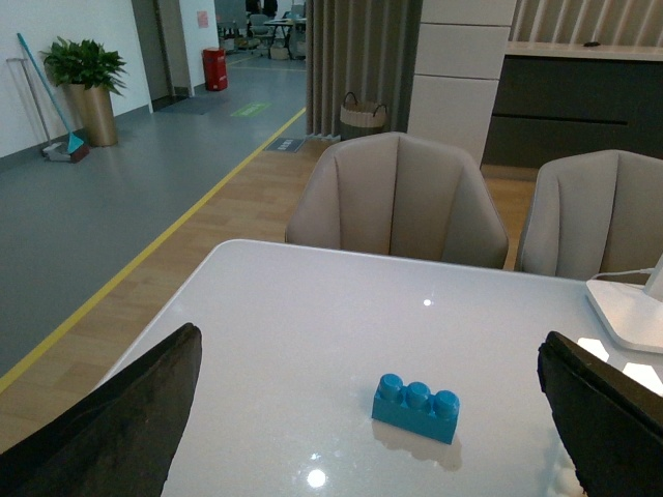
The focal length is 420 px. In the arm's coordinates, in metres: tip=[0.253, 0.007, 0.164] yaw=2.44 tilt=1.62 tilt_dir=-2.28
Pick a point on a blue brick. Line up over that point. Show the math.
Blue brick: pixel (416, 407)
Spot straight below the gripper: below the image
Error right in the image ≈ 0.092 m
Error up in the image ≈ 0.241 m
Image right, in the arm's axes = (cos(yaw), sin(yaw)) = (cos(2.44), sin(2.44)) = (-0.764, 0.645)
Image up, in the arm's axes = (-sin(yaw), cos(yaw)) = (-0.645, -0.764)
Move = error right * image right + error up * image up = 0.092 * (-0.764, 0.645) + 0.241 * (-0.645, -0.764) = (-0.226, -0.125) m
Goal = tip + move = (0.253, 0.007) + (-0.226, -0.125) = (0.027, -0.118) m
Distance to move = sqrt((-0.226)^2 + (-0.125)^2) = 0.258 m
Lined up before the move (within 0.02 m)? 0.258 >= 0.02, so no
